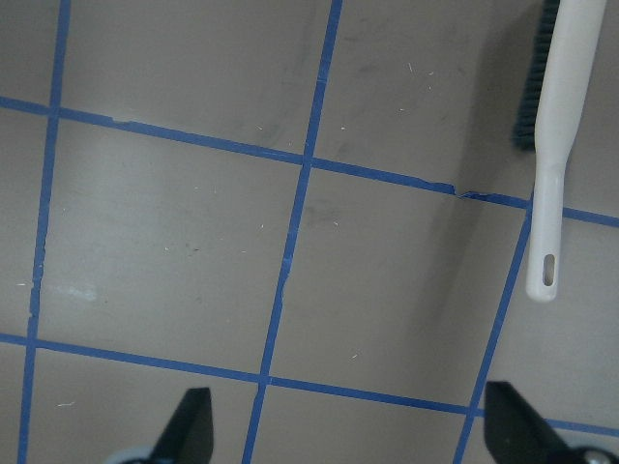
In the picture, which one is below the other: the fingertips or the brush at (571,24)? the fingertips
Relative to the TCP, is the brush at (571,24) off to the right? yes
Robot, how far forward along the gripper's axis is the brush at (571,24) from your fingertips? 0.242 meters
